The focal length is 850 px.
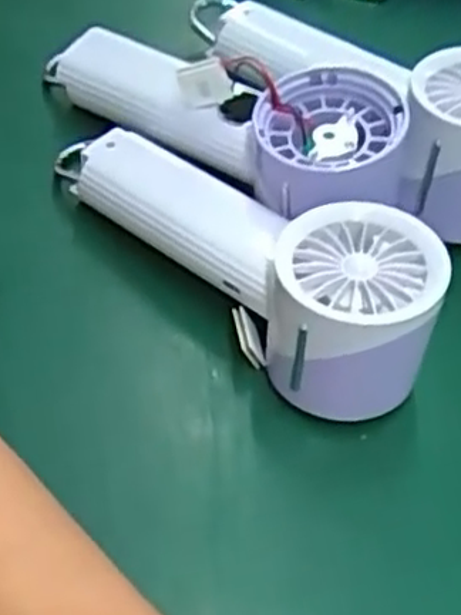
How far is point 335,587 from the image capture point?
1.052 ft

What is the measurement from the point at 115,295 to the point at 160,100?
0.092 metres

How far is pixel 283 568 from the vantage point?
31.8cm

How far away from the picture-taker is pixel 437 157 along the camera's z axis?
0.372m

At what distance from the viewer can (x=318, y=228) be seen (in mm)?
335

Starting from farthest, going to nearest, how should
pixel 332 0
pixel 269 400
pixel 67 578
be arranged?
pixel 332 0, pixel 269 400, pixel 67 578

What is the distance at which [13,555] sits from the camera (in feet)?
0.776

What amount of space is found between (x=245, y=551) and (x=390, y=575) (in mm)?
57

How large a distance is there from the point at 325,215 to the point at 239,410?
0.278 feet

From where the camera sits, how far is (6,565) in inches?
9.18

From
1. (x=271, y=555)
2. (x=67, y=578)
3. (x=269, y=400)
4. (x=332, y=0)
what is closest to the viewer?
(x=67, y=578)

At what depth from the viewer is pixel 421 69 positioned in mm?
394

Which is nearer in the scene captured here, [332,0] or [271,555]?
[271,555]

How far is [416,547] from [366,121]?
17.6 cm

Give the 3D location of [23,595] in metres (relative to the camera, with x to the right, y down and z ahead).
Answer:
(-0.057, 0.080, 0.227)

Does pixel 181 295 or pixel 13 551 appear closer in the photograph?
pixel 13 551

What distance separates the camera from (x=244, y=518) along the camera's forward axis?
12.64 inches

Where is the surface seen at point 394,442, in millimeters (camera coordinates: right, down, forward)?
(65, 54, 341)

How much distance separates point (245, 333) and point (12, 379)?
0.105 meters

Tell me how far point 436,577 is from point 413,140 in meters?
0.177

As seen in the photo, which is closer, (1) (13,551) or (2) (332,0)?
(1) (13,551)

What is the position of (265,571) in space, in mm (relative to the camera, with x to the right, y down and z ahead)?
(13, 100, 317)

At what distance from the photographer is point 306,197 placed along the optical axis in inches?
14.18
